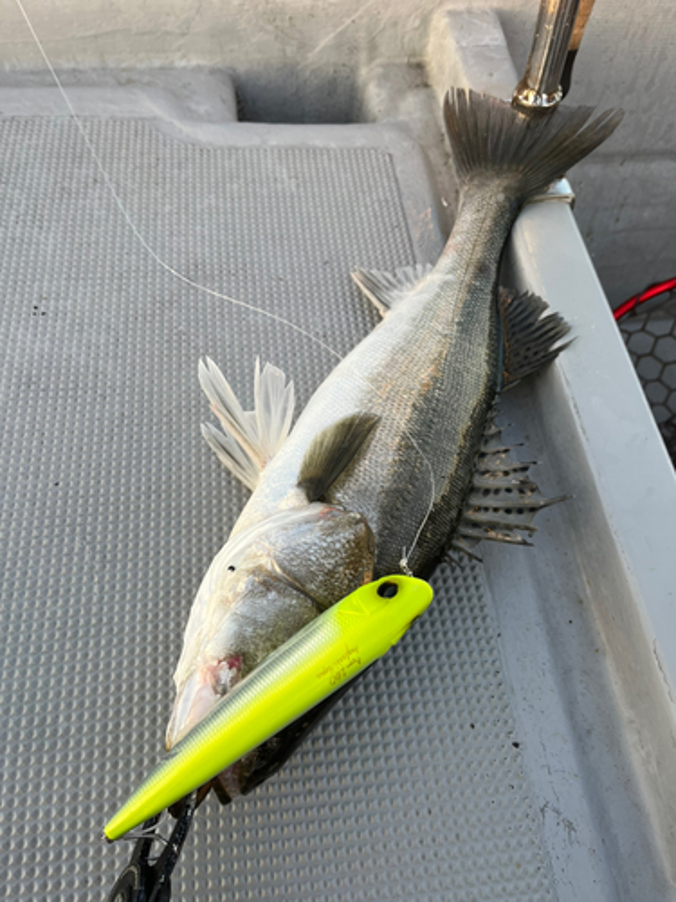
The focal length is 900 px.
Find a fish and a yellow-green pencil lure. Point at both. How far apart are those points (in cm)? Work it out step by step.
Fish: pixel (383, 430), depth ≈ 50.6 cm
Yellow-green pencil lure: pixel (282, 691), depth ≈ 38.0 cm
Difference across the image ≈ 12.3 cm
Depth difference = 50.6 - 38.0 = 12.6 cm
Distance = √(difference across the image² + depth difference²) = √(12.3² + 12.6²) = 17.6 cm
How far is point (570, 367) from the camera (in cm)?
57.6
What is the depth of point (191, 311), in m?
0.619
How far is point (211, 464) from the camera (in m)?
0.560
